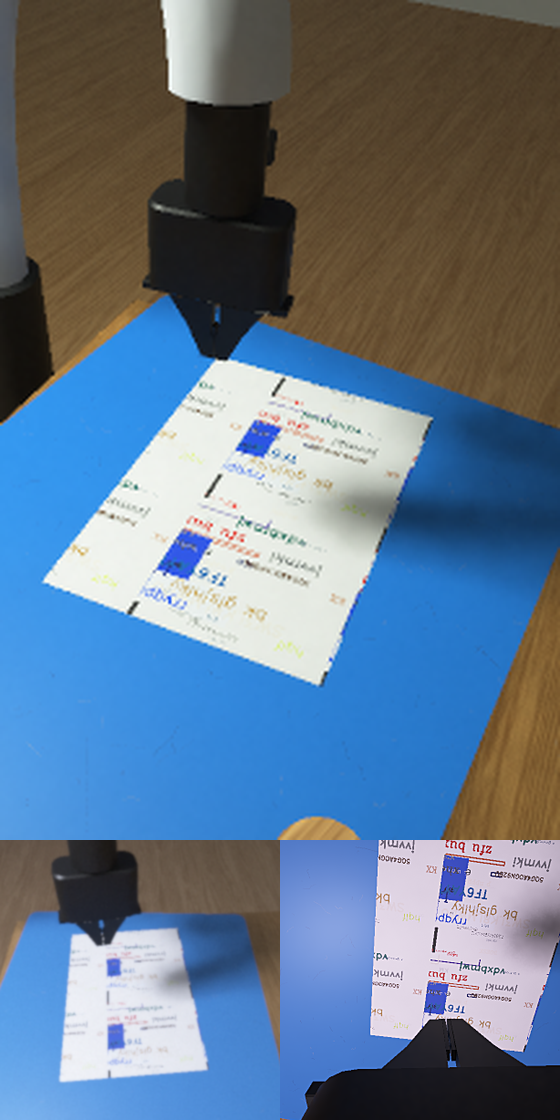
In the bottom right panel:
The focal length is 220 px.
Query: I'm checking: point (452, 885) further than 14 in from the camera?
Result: No
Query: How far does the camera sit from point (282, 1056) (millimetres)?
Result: About 325 mm
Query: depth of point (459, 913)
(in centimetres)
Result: About 23.4 cm
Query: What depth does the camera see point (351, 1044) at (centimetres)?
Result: About 31.0 cm
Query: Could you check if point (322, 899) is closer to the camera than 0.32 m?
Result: Yes
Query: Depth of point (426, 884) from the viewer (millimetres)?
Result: About 226 mm
